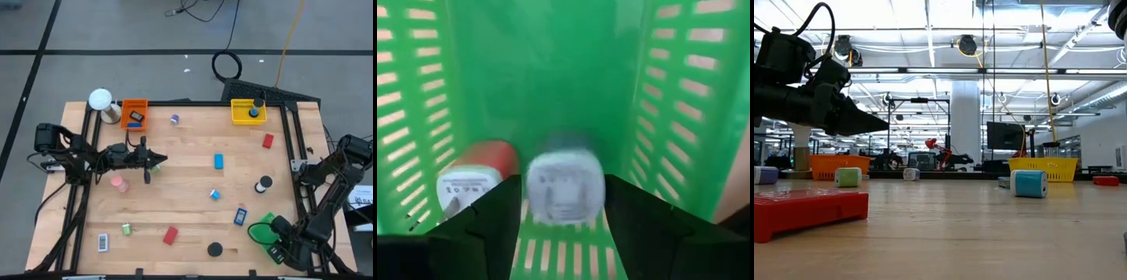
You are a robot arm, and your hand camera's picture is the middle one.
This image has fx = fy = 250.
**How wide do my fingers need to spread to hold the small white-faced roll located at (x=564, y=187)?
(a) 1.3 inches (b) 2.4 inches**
a

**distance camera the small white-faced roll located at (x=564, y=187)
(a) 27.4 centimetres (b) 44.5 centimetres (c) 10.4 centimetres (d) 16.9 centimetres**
c

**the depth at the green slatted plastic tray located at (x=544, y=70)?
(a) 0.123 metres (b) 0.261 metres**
a

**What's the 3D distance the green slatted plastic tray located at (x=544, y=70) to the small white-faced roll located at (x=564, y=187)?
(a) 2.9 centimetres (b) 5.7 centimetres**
b

